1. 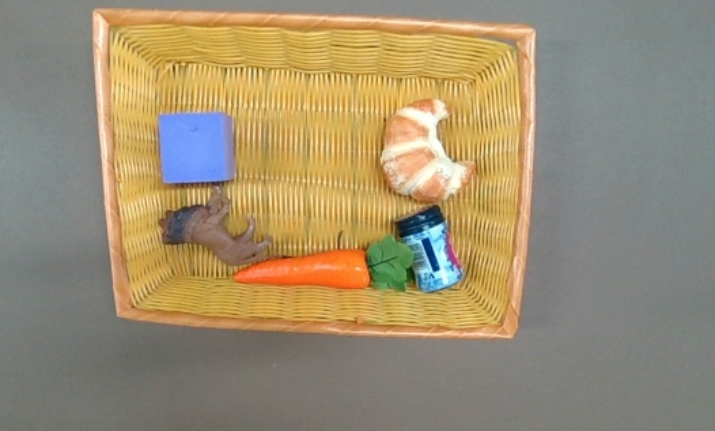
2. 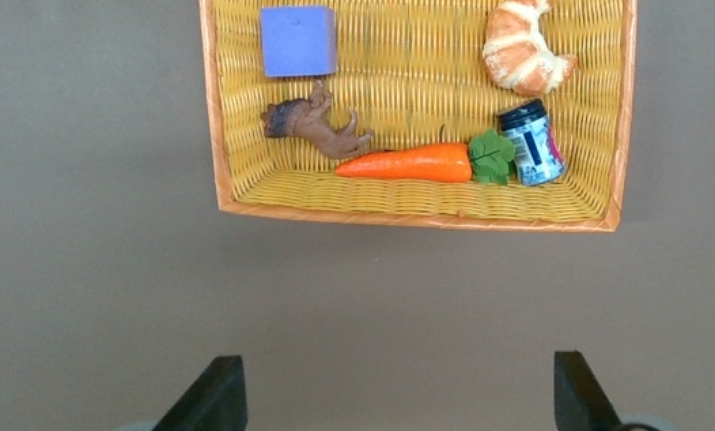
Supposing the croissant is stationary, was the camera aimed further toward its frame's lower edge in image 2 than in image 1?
Yes

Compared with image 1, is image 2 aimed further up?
No

